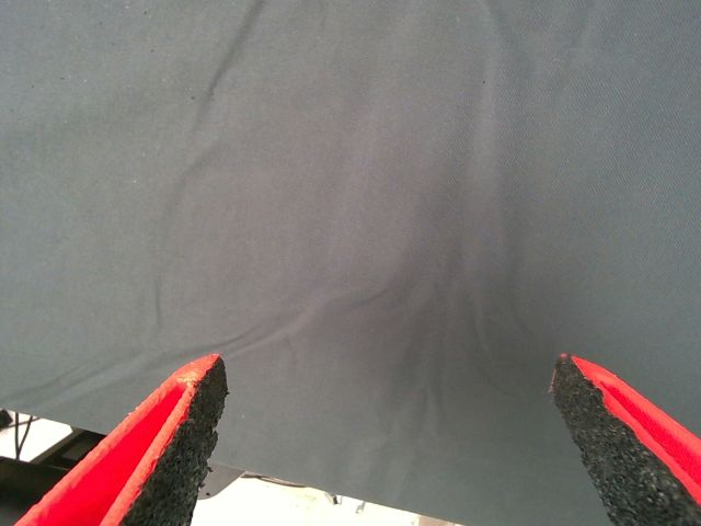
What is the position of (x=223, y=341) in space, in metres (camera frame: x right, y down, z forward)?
(-0.074, 0.040, 0.239)

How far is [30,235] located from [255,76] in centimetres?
14.8

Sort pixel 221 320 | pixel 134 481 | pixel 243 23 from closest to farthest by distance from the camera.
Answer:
pixel 134 481, pixel 243 23, pixel 221 320

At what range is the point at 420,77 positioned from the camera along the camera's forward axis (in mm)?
200

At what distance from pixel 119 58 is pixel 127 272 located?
10.6 cm

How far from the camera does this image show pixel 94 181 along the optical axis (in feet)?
0.702

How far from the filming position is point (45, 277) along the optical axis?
22.9cm

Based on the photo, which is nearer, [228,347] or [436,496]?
[228,347]

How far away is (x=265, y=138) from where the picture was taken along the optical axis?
0.682 feet

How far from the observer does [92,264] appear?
22.7 cm

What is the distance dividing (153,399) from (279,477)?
21.5 cm

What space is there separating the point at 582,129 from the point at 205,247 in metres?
0.200

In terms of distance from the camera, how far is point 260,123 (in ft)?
0.675

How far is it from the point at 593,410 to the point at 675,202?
0.188m

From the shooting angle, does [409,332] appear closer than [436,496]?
Yes

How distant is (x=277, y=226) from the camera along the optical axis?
0.220 metres

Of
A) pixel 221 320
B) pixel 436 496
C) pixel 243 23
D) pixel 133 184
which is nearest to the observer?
pixel 243 23

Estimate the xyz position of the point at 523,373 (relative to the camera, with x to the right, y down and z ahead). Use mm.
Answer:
(97, 59, 243)

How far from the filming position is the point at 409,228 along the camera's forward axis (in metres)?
0.220

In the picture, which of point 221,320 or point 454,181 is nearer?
point 454,181

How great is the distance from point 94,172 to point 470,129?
190mm

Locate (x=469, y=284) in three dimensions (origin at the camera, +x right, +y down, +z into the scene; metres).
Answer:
(0.062, 0.007, 0.228)

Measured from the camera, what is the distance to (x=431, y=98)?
0.202 m
